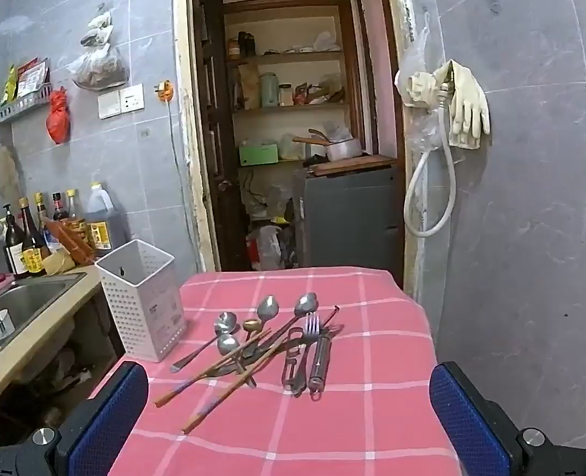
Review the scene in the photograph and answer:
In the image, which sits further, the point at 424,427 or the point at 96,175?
the point at 96,175

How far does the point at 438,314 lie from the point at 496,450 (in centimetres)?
124.3

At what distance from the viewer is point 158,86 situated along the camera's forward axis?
936mm

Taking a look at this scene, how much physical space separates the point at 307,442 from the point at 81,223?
3.516ft

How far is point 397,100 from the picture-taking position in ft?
3.48

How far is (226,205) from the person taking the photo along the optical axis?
1.84m

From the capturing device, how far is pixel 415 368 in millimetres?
397

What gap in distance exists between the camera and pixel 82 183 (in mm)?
1013

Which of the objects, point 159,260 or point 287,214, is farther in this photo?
point 287,214

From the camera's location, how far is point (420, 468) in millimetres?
252

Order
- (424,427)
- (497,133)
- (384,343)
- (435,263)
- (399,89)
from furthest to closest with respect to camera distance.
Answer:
1. (435,263)
2. (399,89)
3. (497,133)
4. (384,343)
5. (424,427)

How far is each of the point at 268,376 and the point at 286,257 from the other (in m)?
1.67

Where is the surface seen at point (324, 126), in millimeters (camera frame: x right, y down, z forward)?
(227, -799, 2296)

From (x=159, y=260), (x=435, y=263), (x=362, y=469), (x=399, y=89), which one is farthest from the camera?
(x=435, y=263)

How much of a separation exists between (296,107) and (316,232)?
1.18 m

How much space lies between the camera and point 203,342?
0.52 metres

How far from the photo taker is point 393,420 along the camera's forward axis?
0.32m

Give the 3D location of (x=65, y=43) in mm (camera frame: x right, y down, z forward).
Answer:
(-814, -741, 858)

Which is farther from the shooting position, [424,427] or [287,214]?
[287,214]

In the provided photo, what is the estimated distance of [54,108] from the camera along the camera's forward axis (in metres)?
0.87

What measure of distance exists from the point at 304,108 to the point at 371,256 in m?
1.27

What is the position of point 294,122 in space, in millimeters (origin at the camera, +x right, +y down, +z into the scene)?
(16, -820, 2279)

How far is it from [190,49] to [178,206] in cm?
53.1
